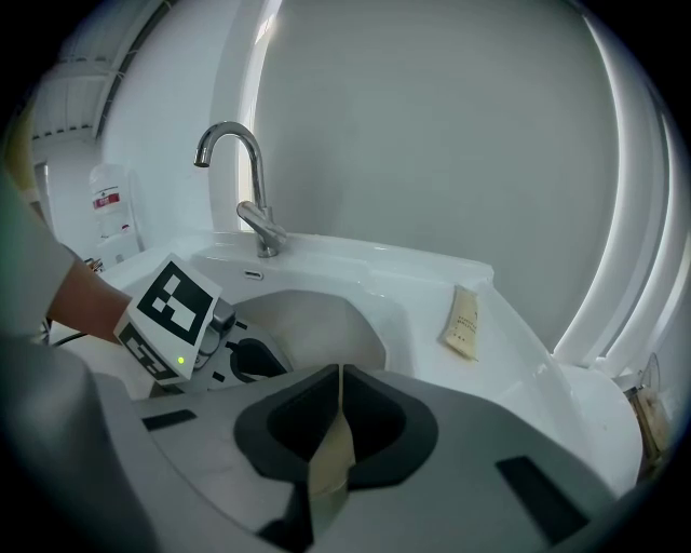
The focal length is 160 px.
Prompt: What distance is point (211,358) from the camera at?
[a] 0.051 m
[b] 0.119 m
[c] 0.033 m
[d] 0.078 m
Response: b

Prompt: What distance is the pan at (323,323) from the camera at?
[a] 0.539 m
[b] 0.275 m
[c] 1.054 m
[d] 2.061 m
Response: b

Prompt: What distance is point (320,300) from the camera at?
[a] 0.130 m
[b] 0.277 m
Response: b

Prompt: What distance is point (419,159) from the camera at?
[a] 0.097 m
[b] 0.345 m
[c] 0.183 m
[d] 0.051 m
Response: b

